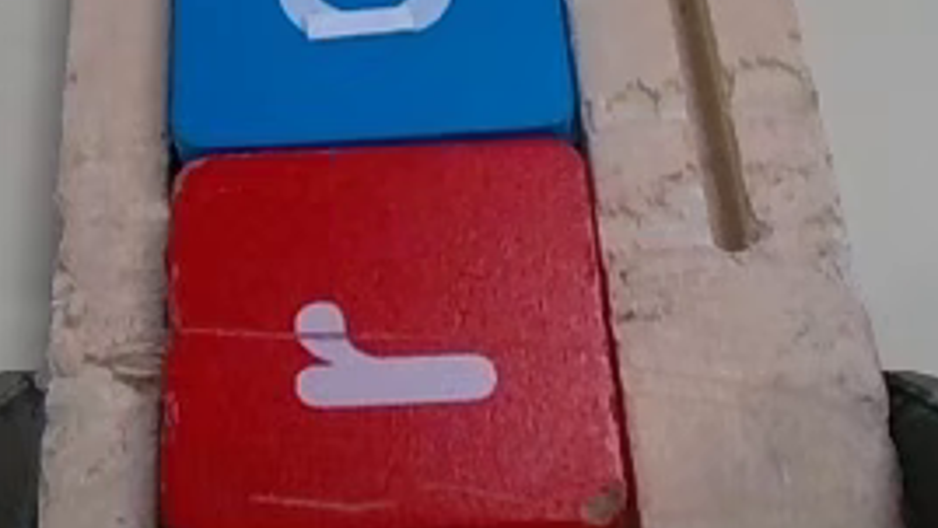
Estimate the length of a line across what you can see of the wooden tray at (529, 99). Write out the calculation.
True size: about 5.8 cm
Endpoints: (68, 99), (813, 99)
Apparent size = 813 - 68 = 745 px
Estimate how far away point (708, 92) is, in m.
0.11
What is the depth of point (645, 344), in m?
0.10
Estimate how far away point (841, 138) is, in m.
0.11
